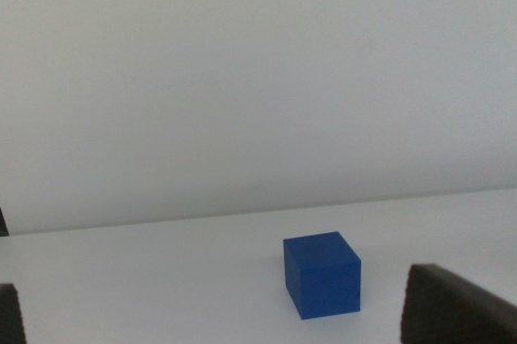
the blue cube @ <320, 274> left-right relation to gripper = right
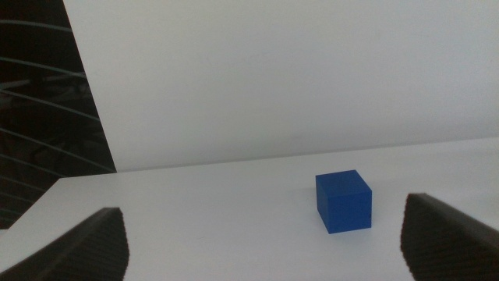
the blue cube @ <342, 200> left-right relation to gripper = right
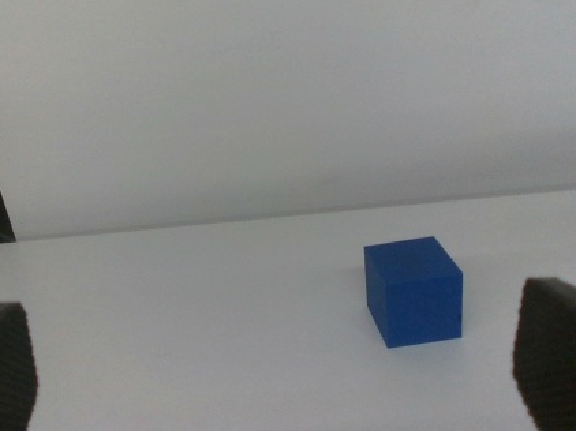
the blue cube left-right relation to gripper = right
